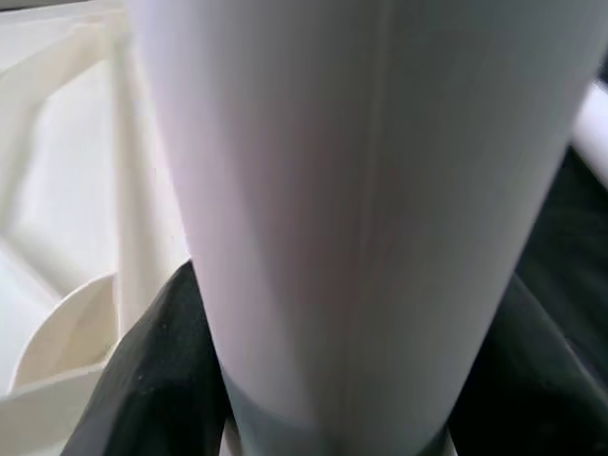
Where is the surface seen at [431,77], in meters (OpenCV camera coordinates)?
(0.013, -0.015, 0.043)

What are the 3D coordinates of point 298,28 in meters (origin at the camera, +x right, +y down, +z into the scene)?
(-0.001, -0.020, 0.041)

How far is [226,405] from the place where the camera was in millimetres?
65

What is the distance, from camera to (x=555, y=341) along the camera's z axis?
6.2cm

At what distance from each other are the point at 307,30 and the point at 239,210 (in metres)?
0.023

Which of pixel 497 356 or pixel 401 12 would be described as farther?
pixel 497 356

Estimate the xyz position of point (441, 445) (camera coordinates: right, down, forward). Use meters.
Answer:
(0.020, 0.032, 0.065)

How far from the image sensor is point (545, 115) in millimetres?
49

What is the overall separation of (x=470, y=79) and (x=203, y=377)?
4.9cm

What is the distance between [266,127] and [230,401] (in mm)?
41

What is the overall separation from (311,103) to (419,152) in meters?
0.013

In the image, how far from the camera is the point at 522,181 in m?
0.054

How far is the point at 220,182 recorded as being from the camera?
5.4 cm

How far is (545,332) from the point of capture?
0.205ft

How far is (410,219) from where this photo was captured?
0.169ft

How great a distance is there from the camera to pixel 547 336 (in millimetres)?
62

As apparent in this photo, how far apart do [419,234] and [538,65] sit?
22mm

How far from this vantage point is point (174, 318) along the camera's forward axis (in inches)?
2.49
